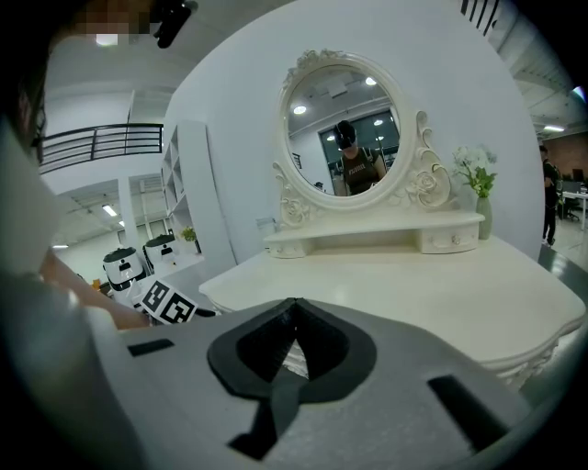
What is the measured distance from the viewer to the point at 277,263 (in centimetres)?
51.7

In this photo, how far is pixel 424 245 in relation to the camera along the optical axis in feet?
0.951

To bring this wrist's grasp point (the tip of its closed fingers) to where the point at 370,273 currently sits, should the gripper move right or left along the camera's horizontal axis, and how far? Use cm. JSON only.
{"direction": "right", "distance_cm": 18.8}

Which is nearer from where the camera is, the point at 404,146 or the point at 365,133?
the point at 404,146

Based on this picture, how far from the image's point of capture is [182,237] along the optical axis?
1.012m

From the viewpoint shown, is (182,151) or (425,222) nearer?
(425,222)

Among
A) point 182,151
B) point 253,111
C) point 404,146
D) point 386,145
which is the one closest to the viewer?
point 404,146

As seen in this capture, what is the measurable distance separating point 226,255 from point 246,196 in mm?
532

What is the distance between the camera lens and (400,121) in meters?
0.322

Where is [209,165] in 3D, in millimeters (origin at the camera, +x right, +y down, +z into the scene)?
(-711, -531, 960)

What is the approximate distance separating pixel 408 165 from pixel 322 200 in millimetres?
322

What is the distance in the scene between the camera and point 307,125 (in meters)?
0.507

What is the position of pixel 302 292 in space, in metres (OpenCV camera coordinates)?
(0.015, 0.142, 0.303)

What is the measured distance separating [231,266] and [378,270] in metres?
1.070

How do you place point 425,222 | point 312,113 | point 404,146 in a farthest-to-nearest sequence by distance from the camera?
point 312,113 → point 404,146 → point 425,222

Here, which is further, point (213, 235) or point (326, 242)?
point (213, 235)

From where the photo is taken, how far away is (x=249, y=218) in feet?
2.795

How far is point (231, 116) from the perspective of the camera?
0.721 metres

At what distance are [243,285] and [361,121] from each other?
70.1 cm

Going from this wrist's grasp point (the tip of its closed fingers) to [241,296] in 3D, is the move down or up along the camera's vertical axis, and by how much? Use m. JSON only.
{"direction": "down", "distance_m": 0.121}

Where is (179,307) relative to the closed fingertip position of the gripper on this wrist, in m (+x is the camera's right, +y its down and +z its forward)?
(-0.215, 0.093, 0.091)

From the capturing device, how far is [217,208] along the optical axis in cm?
100.9

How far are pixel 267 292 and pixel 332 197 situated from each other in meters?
0.388

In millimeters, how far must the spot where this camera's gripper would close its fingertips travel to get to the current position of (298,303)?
13

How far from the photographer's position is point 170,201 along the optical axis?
47.66 inches

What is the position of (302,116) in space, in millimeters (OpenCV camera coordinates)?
(28, -498, 500)

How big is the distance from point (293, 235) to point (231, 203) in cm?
64.0
